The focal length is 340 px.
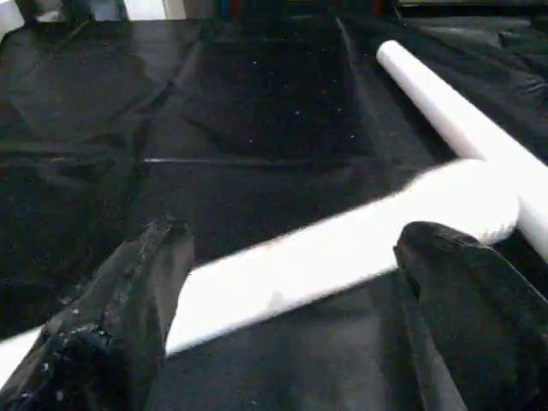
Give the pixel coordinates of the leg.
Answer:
(325, 257)

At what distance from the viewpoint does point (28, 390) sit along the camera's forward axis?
5.0 centimetres

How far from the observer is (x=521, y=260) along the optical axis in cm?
18.6

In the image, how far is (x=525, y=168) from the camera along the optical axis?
7.39 inches
